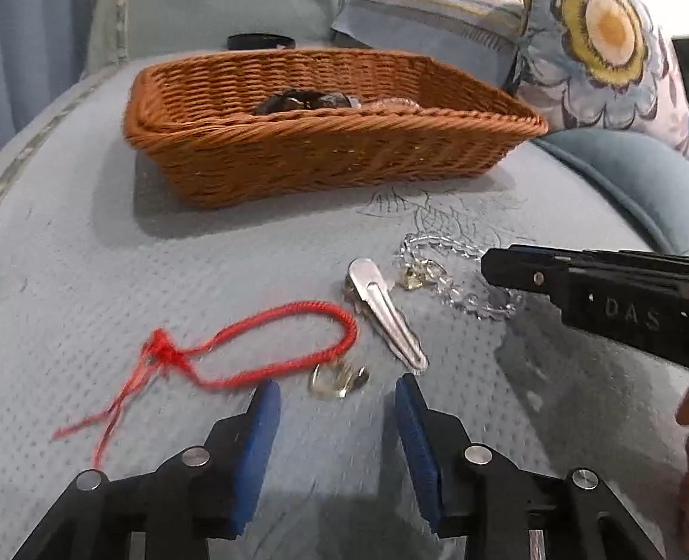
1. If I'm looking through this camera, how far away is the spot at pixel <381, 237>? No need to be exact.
20cm.
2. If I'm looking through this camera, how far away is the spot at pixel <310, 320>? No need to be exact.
15cm.
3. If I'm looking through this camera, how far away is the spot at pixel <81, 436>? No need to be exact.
10cm.
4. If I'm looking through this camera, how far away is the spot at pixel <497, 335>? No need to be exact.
16cm.
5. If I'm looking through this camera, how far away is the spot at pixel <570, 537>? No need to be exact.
5cm.
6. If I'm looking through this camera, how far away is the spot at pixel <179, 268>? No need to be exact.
17cm.
